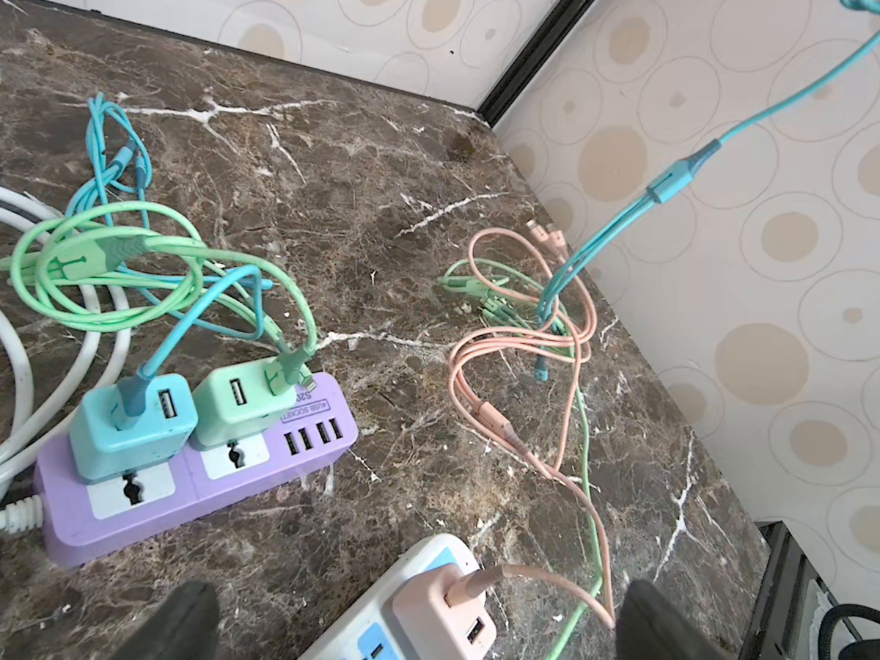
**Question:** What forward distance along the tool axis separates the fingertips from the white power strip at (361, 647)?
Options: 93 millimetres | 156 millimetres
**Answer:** 93 millimetres

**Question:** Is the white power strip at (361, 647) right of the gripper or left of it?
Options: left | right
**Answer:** left

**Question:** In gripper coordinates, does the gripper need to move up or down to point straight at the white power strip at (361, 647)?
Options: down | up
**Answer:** down

